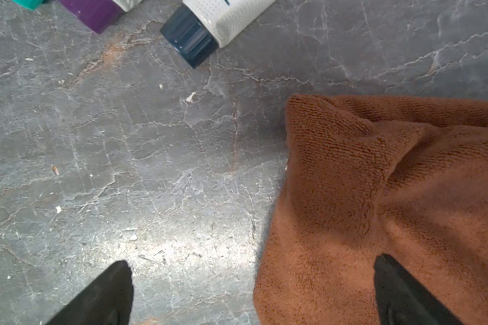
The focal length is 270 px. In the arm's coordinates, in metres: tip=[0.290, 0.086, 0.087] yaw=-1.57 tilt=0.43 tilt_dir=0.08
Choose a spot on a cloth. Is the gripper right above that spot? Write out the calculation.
Cloth: at (433, 189)
Spot straight below the gripper: (257, 213)
Error right in the picture: about 0.085 m
Error up in the picture: about 0.025 m
Picture right, in the arm's axes = (cos(yaw), sin(yaw)) = (cos(-1.57), sin(-1.57)) = (0.001, -1.000)
Picture up, in the arm's axes = (-sin(yaw), cos(yaw)) = (1.000, 0.001)
Move = error right * picture right + error up * picture up = 0.085 * (0.001, -1.000) + 0.025 * (1.000, 0.001) = (0.025, -0.085) m
Target = tip + move = (0.290, 0.086) + (0.025, -0.085) = (0.315, 0.001) m
Length of the move = sqrt(0.025^2 + (-0.085)^2) = 0.089 m
Lined up (within 0.02 m)? 0.089 >= 0.02, so no
